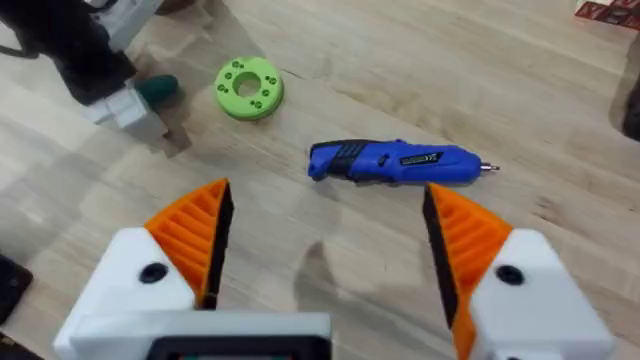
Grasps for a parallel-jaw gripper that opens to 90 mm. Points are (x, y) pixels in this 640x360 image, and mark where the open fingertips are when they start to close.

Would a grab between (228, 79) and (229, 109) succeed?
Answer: No

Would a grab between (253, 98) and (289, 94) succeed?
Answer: No

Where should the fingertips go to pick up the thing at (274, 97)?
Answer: [[252, 91], [286, 74]]

